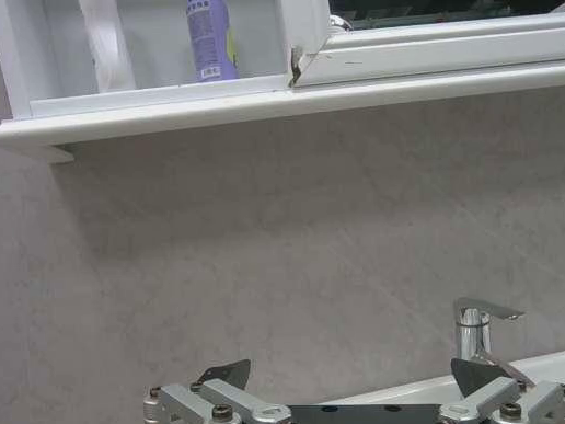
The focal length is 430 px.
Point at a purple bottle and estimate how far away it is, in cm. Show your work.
Location: (209, 19)
Edge pixels: (191, 42), (231, 36)
Size in pixels = sqrt((231 - 191)**2 + (42 - 36)**2) = 40 px
True size ~ 4.3 cm
Distance from the camera = focal length * true size / size in pixels = 430 * 4.3 / 40 = 46.2 cm
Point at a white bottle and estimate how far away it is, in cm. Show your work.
Location: (104, 30)
Edge pixels: (90, 48), (125, 40)
Size in pixels = sqrt((125 - 90)**2 + (48 - 40)**2) = 36 px
True size ~ 3.4 cm
Distance from the camera = focal length * true size / size in pixels = 430 * 3.4 / 36 = 40.6 cm
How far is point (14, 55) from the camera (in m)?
0.404
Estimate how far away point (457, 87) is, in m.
0.458
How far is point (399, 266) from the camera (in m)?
0.589
